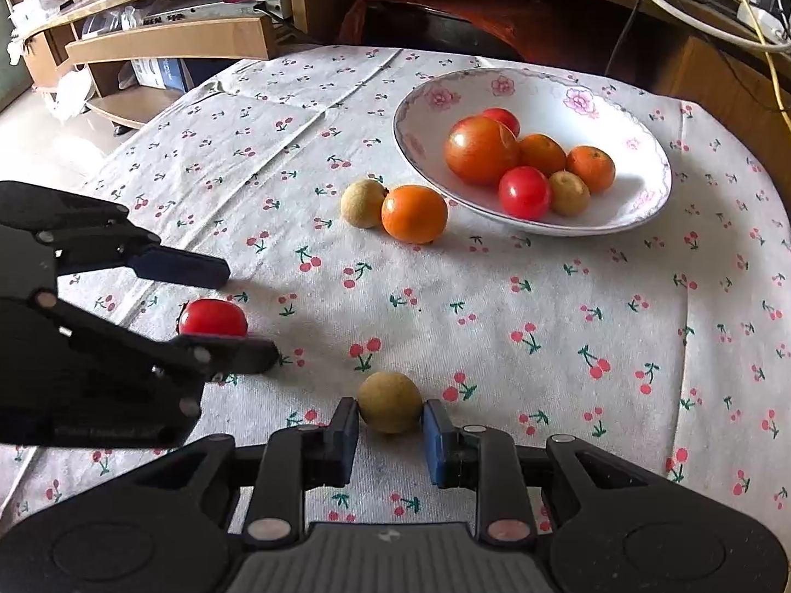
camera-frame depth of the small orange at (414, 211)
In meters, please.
The small orange at (414, 211) appears at a camera distance of 0.194 m.
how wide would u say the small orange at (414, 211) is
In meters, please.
The span of the small orange at (414, 211) from edge to edge is 0.033 m.
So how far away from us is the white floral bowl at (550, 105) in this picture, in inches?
The estimated depth of the white floral bowl at (550, 105) from the camera is 10.3 in.
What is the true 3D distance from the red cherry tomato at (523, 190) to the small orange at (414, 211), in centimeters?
The Euclidean distance from the red cherry tomato at (523, 190) to the small orange at (414, 211) measures 5.6 cm.
